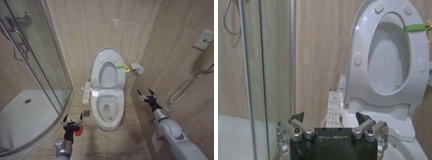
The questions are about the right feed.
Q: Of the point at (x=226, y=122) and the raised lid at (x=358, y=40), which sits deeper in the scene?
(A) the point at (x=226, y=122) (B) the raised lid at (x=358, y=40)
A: A
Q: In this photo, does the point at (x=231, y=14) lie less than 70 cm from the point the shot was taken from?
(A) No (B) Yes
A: A
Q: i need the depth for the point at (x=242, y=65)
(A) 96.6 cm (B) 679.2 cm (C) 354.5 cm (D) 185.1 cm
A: A
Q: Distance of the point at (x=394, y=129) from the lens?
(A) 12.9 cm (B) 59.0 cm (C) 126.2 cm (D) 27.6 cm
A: B
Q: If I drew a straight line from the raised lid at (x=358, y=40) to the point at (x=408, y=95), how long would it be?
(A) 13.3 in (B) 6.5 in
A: A
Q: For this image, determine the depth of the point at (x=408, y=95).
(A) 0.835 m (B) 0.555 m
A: B
